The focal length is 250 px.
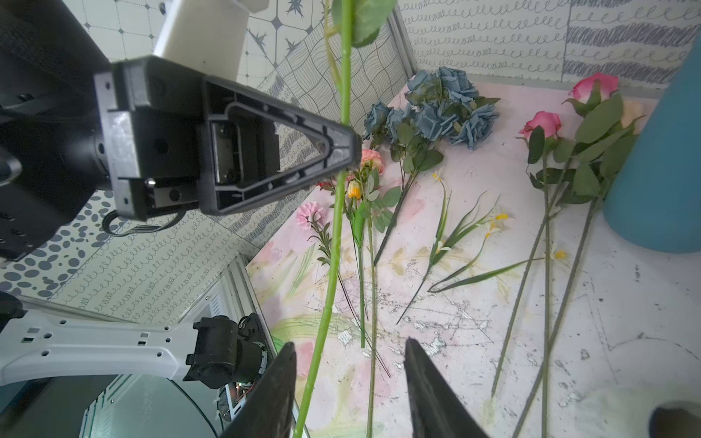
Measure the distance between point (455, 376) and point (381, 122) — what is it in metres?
0.488

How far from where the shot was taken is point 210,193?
0.421 ft

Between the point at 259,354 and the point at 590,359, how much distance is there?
48.5cm

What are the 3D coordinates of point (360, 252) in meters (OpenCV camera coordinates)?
(0.028, 0.071, 0.496)

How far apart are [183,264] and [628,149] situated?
2.846 ft

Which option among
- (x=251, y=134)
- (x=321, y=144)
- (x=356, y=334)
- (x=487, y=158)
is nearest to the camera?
(x=321, y=144)

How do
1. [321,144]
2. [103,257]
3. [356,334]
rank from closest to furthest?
[321,144], [356,334], [103,257]

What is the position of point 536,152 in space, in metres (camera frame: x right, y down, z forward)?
(0.295, -0.090, 0.382)

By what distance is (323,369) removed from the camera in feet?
1.360

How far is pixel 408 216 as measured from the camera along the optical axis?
1.577 feet

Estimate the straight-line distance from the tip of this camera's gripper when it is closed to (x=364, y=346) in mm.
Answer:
340

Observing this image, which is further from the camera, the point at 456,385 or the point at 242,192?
the point at 456,385

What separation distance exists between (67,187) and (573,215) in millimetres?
536

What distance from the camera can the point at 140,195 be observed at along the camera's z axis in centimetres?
11.1

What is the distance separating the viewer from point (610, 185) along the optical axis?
0.313m

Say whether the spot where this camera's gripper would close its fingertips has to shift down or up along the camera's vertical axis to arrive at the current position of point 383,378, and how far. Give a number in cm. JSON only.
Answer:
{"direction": "down", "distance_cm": 17.5}

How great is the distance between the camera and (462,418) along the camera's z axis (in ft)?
0.199

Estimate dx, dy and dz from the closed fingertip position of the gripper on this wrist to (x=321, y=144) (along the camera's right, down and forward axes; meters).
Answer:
(-0.012, -0.080, 0.016)

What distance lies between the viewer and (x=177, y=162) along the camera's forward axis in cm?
12.0

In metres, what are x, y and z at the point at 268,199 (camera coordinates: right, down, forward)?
(-0.041, -0.007, 0.128)

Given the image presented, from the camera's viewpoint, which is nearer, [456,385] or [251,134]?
[251,134]

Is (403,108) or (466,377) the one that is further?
(403,108)

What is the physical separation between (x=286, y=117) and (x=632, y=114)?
1.758 feet

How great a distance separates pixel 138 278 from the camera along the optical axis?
1.941 feet

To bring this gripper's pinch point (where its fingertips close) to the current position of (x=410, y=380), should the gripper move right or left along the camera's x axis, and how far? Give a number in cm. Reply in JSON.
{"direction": "right", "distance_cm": 2.2}

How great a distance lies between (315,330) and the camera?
0.459m

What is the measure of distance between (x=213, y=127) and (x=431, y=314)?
367mm
